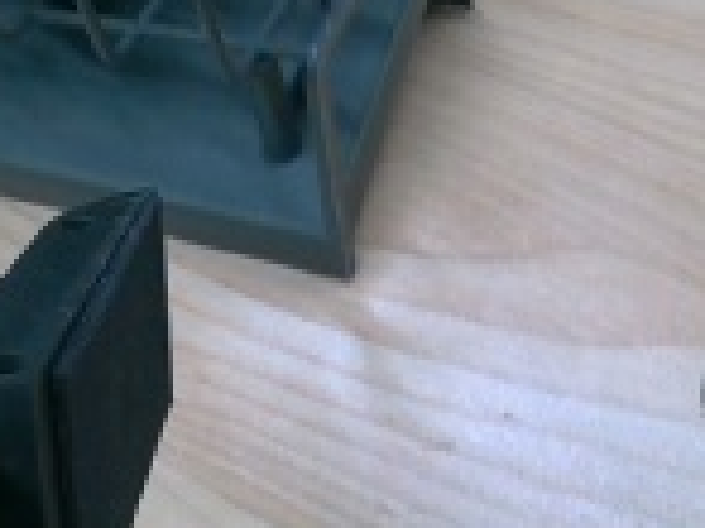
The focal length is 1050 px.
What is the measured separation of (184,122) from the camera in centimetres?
23.1

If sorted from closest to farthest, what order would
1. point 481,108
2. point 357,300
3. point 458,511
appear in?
point 458,511 < point 357,300 < point 481,108

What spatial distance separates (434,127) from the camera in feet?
0.807

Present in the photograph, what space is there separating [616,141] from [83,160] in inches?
4.74

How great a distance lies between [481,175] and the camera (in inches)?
9.25

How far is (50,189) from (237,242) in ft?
0.158

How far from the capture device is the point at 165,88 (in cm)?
23.6

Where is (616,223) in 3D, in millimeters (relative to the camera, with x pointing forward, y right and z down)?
(222, 56, -9)

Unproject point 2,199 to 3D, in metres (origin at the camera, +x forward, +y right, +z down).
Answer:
(0.250, -0.084, -0.016)

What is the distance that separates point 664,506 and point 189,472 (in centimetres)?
8.7

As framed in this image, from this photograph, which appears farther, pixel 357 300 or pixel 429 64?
pixel 429 64

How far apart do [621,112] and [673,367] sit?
6.9cm

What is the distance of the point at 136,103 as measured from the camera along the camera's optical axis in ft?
0.776

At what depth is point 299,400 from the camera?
20.6 centimetres

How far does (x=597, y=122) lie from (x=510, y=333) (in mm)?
61

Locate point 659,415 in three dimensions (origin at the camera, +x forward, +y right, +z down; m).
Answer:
(0.194, 0.057, 0.028)

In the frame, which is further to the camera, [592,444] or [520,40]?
[520,40]

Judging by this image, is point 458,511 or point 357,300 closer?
point 458,511

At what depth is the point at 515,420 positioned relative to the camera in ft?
0.648

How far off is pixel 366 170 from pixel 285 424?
59mm

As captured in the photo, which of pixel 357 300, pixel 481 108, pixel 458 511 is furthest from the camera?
pixel 481 108

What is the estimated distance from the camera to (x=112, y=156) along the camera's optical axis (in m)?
0.234

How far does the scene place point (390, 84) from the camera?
0.226 metres
